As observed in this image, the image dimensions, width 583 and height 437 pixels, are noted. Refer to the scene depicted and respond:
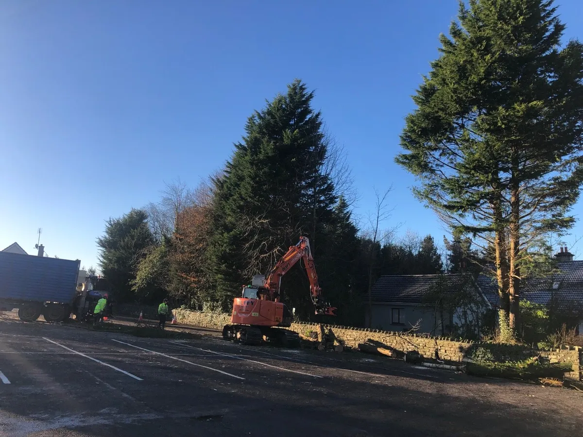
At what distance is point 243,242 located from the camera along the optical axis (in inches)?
1187

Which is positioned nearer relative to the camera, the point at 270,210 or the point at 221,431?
the point at 221,431

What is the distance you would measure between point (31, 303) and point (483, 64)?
26.8 meters

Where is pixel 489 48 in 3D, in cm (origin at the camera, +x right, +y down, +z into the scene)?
(848, -728, 1739)

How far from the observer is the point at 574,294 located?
2512 centimetres

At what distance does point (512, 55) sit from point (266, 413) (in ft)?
56.3

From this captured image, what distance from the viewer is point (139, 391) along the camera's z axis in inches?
324

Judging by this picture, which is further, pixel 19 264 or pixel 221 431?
pixel 19 264

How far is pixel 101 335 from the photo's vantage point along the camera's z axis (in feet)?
64.5

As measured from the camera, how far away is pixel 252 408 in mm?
7414

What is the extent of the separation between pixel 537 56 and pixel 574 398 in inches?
524

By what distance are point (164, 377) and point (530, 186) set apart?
52.6 feet

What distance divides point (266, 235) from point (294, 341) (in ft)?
31.6

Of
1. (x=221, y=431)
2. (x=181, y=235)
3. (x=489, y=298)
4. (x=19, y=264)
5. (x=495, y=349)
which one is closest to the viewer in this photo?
(x=221, y=431)

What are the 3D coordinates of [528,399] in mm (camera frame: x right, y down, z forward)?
(6243, 4760, 10703)

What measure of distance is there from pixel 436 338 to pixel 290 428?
14.1 m

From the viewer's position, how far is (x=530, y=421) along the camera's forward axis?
8.13 metres

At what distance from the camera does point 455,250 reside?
4488 centimetres

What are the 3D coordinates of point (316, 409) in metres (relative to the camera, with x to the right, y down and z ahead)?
(0.46, 3.58, 7.62)

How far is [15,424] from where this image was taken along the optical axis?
588 cm

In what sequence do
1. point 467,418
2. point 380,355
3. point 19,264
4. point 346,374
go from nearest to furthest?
point 467,418 → point 346,374 → point 380,355 → point 19,264

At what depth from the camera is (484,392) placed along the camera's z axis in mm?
11219

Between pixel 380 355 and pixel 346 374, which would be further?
pixel 380 355
